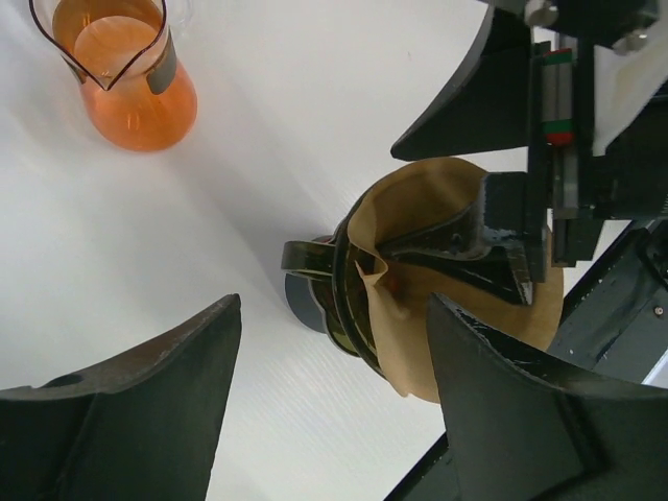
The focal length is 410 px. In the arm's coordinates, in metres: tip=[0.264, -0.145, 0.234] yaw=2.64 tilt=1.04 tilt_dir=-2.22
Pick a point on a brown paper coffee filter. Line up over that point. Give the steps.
Brown paper coffee filter: pixel (421, 195)
Going straight down, the gripper lands at: (276, 308)
Gap right in the image ≈ 0.052 m
Gap up in the image ≈ 0.053 m
Image right, in the arm's axes = (cos(yaw), sin(yaw)) = (cos(2.64), sin(2.64)) = (-0.877, 0.481)
Image up, in the arm's axes = (-sin(yaw), cos(yaw)) = (-0.481, -0.877)
Move = gap right * image right + gap up * image up = 0.052 * (-0.877, 0.481) + 0.053 * (-0.481, -0.877) = (-0.071, -0.021) m
New position = tip + move = (0.264, -0.145) + (-0.071, -0.021) = (0.193, -0.166) m
Length of the move = sqrt((-0.071)^2 + (-0.021)^2) = 0.074 m
Lined up already (within 0.02 m)? 0.074 >= 0.02, so no
